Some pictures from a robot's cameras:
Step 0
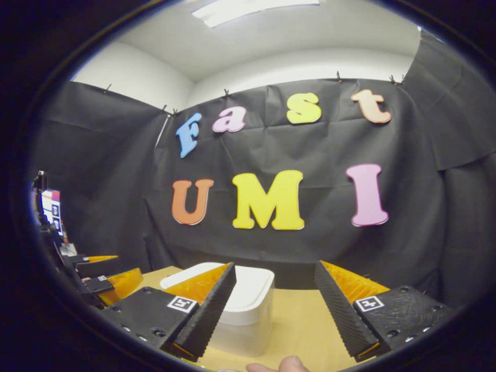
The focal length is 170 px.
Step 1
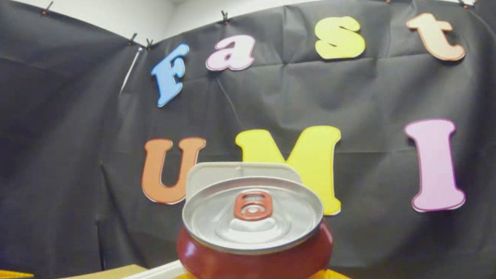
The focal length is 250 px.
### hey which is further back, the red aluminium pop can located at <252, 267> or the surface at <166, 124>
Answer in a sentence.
Seen from the camera, of the red aluminium pop can located at <252, 267> and the surface at <166, 124> the further one is the surface at <166, 124>.

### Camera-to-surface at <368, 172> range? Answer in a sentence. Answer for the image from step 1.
The camera sees the surface at <368, 172> at a depth of 60.9 centimetres.

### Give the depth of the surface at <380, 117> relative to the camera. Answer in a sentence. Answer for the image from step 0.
The surface at <380, 117> appears at a camera distance of 55.0 centimetres.

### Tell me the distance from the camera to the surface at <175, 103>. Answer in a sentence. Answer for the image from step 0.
The surface at <175, 103> has a depth from the camera of 162.5 centimetres.

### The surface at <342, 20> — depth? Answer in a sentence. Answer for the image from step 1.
The surface at <342, 20> appears at a camera distance of 80.0 centimetres.

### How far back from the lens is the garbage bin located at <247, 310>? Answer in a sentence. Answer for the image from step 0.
The z-distance from the camera to the garbage bin located at <247, 310> is 19.4 centimetres.

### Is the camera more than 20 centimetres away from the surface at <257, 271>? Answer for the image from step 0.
Yes

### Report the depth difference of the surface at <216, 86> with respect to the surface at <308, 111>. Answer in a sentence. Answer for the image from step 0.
The offset in depth of the surface at <216, 86> relative to the surface at <308, 111> is 83.4 centimetres.

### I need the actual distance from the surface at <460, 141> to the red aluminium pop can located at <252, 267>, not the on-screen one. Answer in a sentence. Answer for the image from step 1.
The distance from the surface at <460, 141> to the red aluminium pop can located at <252, 267> is 73.5 centimetres.

